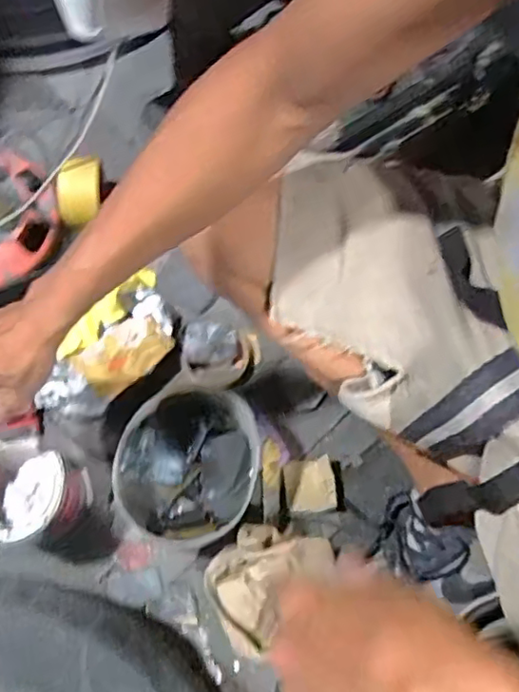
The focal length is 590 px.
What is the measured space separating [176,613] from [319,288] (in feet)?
1.284

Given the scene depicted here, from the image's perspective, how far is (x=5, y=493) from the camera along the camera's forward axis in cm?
59.8

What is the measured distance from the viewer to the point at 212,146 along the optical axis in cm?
37.9

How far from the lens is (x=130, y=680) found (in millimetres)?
488

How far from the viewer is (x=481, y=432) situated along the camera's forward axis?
0.439 m

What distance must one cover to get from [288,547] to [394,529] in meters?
0.133

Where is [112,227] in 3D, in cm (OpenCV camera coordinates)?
(-10.8, -8.5, 40.5)

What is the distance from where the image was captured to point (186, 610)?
648 millimetres

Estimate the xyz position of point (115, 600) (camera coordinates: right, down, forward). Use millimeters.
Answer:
(-164, 276, 638)

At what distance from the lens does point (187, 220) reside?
412mm

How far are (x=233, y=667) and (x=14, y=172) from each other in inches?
25.15

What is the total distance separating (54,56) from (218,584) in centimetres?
77.8

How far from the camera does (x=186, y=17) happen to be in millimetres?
638

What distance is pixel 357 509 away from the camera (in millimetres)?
695

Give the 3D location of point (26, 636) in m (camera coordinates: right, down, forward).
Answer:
(-0.198, 0.239, 0.474)

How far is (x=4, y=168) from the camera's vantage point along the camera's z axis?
0.704 m

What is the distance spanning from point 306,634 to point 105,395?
455 millimetres

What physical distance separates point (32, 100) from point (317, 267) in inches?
23.87
